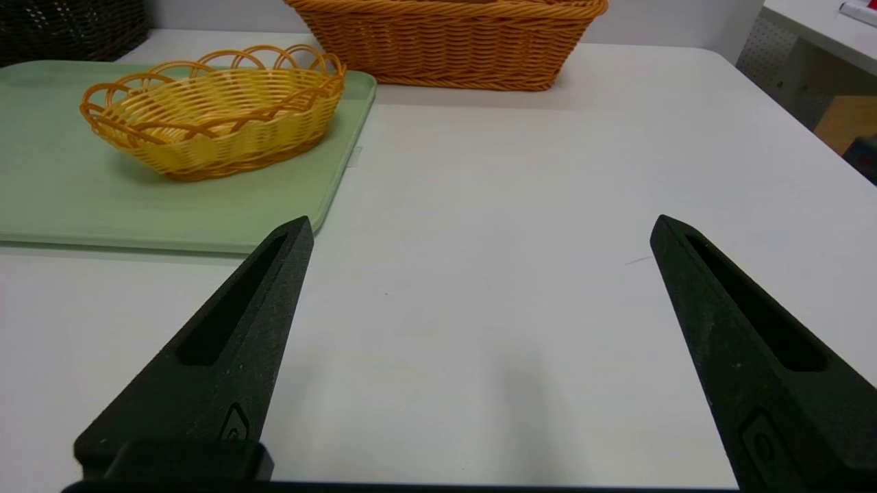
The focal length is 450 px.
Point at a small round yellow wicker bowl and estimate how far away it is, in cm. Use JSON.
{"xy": [211, 124], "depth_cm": 27.5}
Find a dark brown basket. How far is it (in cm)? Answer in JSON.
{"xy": [56, 29], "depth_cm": 43.6}
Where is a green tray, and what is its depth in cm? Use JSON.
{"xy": [83, 196], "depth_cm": 29.9}
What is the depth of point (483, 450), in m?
0.180
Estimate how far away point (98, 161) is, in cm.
33.0
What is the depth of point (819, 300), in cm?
24.3
